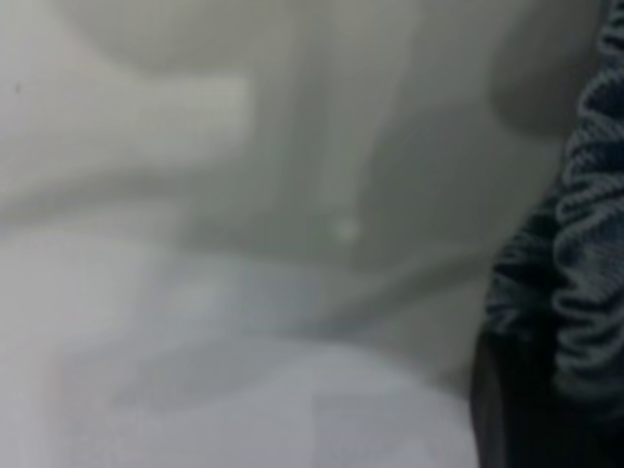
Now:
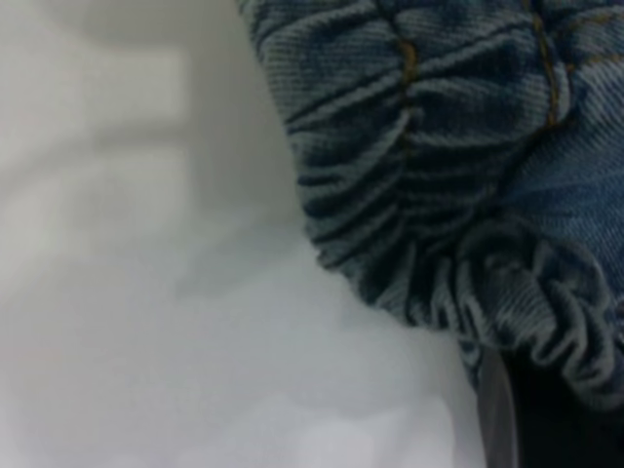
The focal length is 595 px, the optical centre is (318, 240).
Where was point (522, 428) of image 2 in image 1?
on the gripper
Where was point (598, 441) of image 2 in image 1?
on the gripper
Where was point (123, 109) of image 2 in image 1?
out of view
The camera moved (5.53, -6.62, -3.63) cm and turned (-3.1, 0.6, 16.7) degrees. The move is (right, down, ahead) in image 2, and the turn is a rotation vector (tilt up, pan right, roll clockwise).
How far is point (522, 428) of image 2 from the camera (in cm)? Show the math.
Same point in image 1: it moves with the camera, so can't triangulate
Estimated depth ≈ 9.2 cm
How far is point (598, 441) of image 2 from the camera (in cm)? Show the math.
Same point in image 1: it moves with the camera, so can't triangulate
Estimated depth ≈ 9.1 cm
